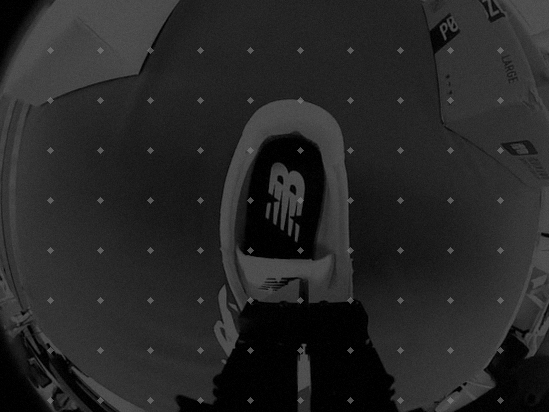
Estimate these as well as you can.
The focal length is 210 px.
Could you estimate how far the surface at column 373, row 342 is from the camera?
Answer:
About 21.8 centimeters
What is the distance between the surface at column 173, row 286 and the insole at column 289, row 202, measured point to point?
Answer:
About 16.4 centimeters
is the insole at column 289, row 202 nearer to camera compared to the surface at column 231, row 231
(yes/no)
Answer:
No
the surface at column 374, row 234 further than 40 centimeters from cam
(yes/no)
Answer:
No
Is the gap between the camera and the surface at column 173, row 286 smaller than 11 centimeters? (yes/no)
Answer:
No
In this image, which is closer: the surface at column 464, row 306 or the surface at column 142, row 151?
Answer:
The surface at column 142, row 151
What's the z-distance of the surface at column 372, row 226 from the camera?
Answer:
About 20.3 centimeters
